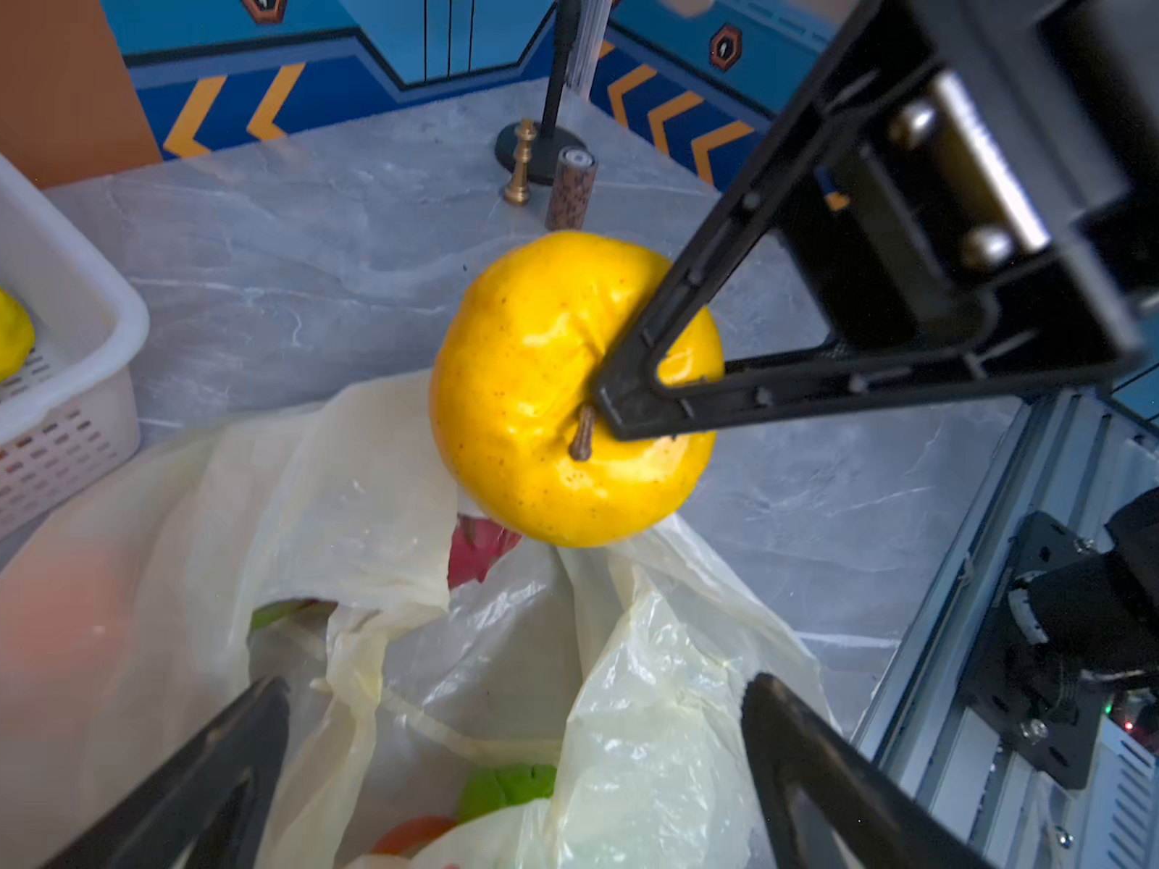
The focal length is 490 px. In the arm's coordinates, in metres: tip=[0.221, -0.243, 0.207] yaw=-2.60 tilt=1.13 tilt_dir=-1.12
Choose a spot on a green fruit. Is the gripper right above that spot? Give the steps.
Green fruit: at (505, 782)
Where the gripper would land: (452, 777)
Gap right in the picture ≈ 0.023 m
Gap up in the picture ≈ -0.003 m
Picture right, in the arm's axes = (cos(yaw), sin(yaw)) = (cos(-2.60), sin(-2.60)) = (-0.857, -0.516)
Picture up, in the arm's axes = (-sin(yaw), cos(yaw)) = (0.516, -0.857)
Move = gap right × picture right + gap up × picture up = 0.023 × (-0.857, -0.516) + (-0.003) × (0.516, -0.857) = (-0.021, -0.009) m
New position = tip + move = (0.221, -0.243) + (-0.021, -0.009) = (0.200, -0.252) m
Length of the move = √((-0.021)² + (-0.009)²) = 0.023 m
Lined up (within 0.02 m)? 0.023 ≥ 0.02, so no
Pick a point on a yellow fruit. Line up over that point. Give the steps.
Yellow fruit: at (546, 391)
Where the gripper would land: (452, 777)
Gap right in the picture ≈ 0.002 m
Gap up in the picture ≈ 0.054 m
Picture right, in the arm's axes = (cos(yaw), sin(yaw)) = (cos(-2.60), sin(-2.60)) = (-0.857, -0.516)
Picture up, in the arm's axes = (-sin(yaw), cos(yaw)) = (0.516, -0.857)
Move = gap right × picture right + gap up × picture up = 0.002 × (-0.857, -0.516) + 0.054 × (0.516, -0.857) = (0.026, -0.047) m
New position = tip + move = (0.221, -0.243) + (0.026, -0.047) = (0.247, -0.290) m
Length of the move = √(0.026² + (-0.047)²) = 0.054 m
Lined up to begin with (within 0.02 m)? 0.054 ≥ 0.02, so no
